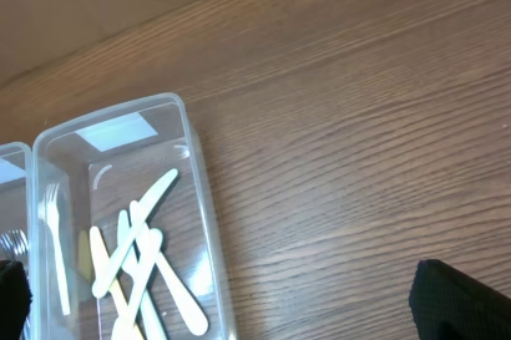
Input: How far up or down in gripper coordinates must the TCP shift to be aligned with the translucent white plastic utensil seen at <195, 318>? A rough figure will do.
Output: It's 0.29 metres down.
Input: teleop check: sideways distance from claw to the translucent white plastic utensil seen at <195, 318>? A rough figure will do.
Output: My estimate is 0.02 metres left.
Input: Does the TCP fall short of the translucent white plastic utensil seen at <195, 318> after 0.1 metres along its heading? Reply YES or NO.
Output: YES
